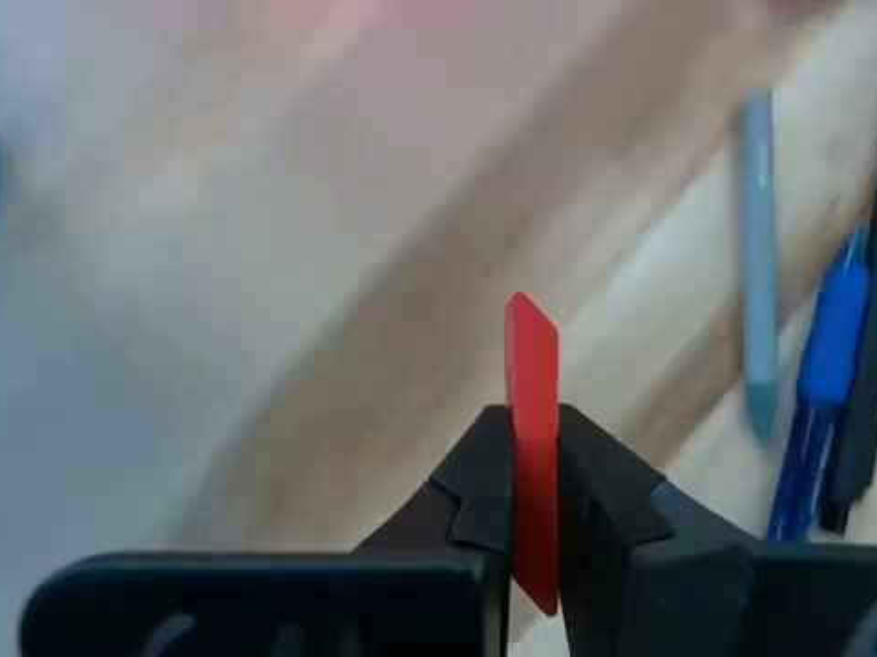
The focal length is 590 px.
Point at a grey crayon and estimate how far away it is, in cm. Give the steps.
Position in the image: (757, 203)
Edges: (756, 95), (761, 438)
Apparent size = √((761 − 756)² + (438 − 95)²) = 343 px
Physical size ≈ 9.0 cm
Distance from the camera = focal length × physical size / apparent size = 590 × 9.0 / 343 = 15.5 cm
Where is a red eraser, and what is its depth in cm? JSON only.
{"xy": [541, 528], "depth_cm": 8.5}
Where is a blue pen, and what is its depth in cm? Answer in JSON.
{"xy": [834, 336], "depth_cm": 14.9}
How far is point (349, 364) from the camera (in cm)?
14.7
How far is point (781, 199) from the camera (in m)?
0.16
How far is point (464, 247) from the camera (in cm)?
15.0
